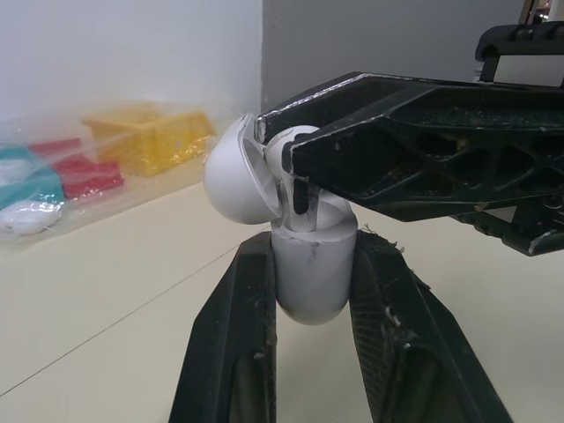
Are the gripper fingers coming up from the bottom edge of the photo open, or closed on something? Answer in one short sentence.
They are closed on an object.
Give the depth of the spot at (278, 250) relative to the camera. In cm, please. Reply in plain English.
Roughly 7.7cm from the viewpoint.
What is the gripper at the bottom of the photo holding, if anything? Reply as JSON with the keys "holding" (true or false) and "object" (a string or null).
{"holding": true, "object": "small white rounded case with its lid open"}
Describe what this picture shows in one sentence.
Two black grippers work together on a small white open-lidded case above a pale tabletop, with a clear plastic bag of yellow, red, teal and white items in the background.
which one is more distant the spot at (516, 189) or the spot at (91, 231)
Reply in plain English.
The spot at (91, 231) lies farther out.
